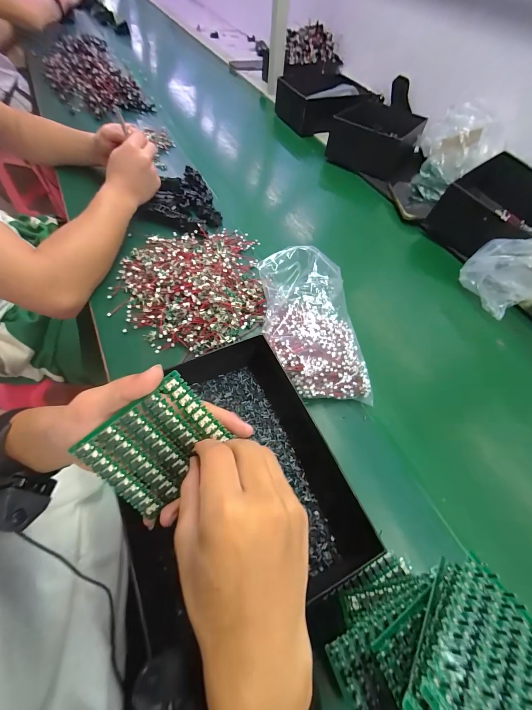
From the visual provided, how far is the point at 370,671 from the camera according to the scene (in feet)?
0.587

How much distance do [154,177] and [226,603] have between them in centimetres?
61.3

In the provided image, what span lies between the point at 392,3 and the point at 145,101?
804mm

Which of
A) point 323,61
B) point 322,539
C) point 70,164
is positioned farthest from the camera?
point 323,61

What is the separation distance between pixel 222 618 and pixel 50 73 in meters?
1.428

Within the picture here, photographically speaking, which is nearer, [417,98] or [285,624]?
[285,624]

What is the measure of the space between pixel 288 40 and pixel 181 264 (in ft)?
3.532

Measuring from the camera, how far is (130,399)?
19.6cm

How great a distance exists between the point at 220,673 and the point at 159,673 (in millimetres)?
58

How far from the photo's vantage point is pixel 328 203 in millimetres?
813

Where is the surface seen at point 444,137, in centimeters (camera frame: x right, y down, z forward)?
(43.1, -52.5, 68.8)

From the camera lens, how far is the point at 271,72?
1061mm

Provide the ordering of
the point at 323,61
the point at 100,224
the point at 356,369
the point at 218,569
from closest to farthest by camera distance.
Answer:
the point at 218,569
the point at 356,369
the point at 100,224
the point at 323,61

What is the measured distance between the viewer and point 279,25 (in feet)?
3.178

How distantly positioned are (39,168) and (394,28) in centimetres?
143.8

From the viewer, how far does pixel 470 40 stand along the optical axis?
828 mm

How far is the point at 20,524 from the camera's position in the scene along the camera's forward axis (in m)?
0.225

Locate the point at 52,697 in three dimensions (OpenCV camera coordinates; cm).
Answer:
(-18.6, 29.8, 24.9)

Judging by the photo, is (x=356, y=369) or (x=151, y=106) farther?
(x=151, y=106)

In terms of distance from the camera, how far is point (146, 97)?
813mm

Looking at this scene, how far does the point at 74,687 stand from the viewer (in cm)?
27.1

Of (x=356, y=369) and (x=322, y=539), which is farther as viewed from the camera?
(x=356, y=369)

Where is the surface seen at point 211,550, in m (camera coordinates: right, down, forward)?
(-0.026, 0.093, 0.136)
